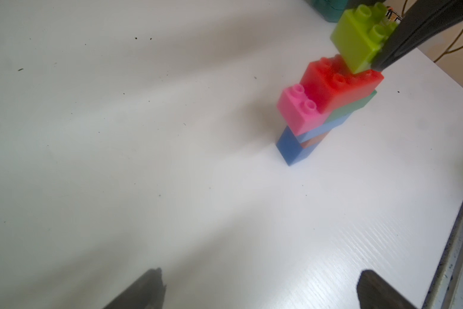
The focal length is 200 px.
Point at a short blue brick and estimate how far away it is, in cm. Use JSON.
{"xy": [292, 151], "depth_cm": 22.3}
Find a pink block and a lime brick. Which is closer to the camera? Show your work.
Pink block: at (298, 109), depth: about 16.2 cm
Lime brick: at (364, 28), depth: about 13.0 cm
Depths: 13.0 < 16.2
Answer: lime brick
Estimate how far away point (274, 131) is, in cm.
25.2
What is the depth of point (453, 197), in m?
0.29
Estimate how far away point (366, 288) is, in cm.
8.8
